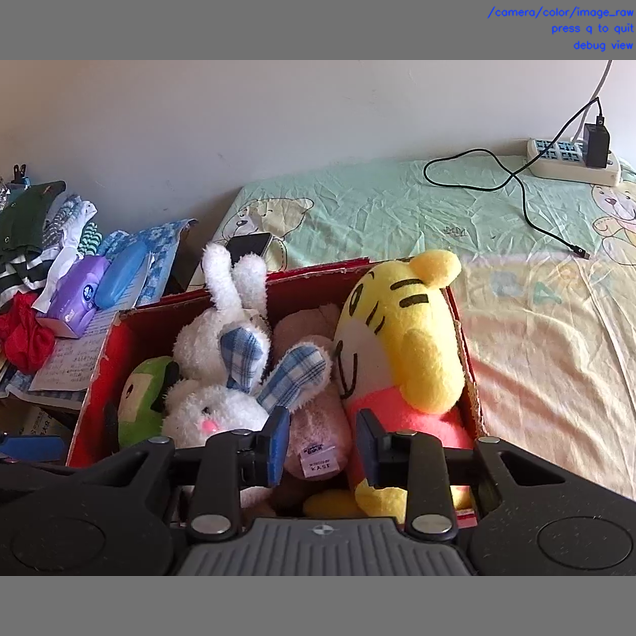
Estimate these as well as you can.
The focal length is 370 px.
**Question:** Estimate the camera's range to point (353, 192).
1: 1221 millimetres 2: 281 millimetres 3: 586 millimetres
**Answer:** 3

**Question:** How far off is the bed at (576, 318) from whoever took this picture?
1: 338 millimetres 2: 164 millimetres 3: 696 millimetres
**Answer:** 1

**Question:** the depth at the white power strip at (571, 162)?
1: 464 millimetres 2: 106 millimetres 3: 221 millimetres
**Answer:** 1

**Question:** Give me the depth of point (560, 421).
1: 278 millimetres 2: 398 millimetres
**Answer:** 1

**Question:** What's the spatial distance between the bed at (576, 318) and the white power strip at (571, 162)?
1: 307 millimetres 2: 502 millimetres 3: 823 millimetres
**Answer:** 1

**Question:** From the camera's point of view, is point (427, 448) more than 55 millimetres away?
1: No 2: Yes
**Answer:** 2

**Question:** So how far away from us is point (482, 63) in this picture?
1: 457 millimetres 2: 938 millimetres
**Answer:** 1

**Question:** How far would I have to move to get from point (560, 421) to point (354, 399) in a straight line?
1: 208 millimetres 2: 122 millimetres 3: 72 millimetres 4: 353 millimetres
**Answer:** 1

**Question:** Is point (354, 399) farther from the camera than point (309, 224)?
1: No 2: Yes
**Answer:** 1

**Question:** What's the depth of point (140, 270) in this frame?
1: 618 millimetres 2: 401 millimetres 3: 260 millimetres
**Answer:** 1

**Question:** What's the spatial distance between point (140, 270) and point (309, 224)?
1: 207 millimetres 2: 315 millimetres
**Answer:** 2

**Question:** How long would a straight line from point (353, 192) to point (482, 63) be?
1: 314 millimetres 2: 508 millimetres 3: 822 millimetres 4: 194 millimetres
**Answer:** 1

